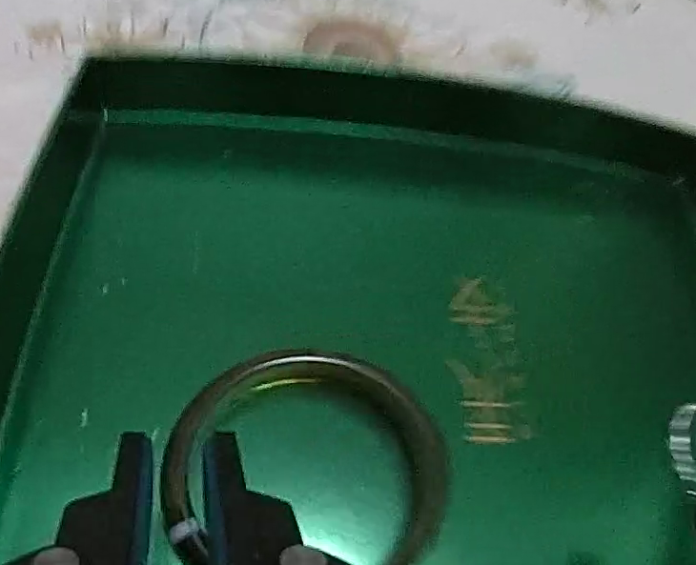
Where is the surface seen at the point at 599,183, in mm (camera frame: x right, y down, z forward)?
(122, -45, 258)

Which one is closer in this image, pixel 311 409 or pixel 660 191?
pixel 311 409

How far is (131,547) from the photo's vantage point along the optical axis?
3.04 inches

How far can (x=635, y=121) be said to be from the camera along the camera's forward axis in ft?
0.81

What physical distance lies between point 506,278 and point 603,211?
0.243ft

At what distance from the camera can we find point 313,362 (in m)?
0.17

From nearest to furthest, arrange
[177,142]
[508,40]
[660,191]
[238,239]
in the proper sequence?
[238,239], [177,142], [660,191], [508,40]

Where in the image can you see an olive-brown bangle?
(414, 425)

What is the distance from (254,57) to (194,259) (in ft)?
0.29

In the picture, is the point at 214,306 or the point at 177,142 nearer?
the point at 214,306

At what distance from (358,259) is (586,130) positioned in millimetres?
134

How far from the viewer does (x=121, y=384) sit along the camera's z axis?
160 mm

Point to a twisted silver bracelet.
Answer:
[681, 444]

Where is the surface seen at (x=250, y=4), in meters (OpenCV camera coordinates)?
(-0.046, -0.155, 0.298)

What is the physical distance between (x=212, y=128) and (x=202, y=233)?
0.06 meters

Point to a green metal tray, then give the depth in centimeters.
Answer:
[280,225], 20.8 centimeters

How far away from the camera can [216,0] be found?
298mm

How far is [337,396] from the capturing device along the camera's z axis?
16.9 centimetres

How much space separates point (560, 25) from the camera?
368mm

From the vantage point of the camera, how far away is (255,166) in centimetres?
22.4
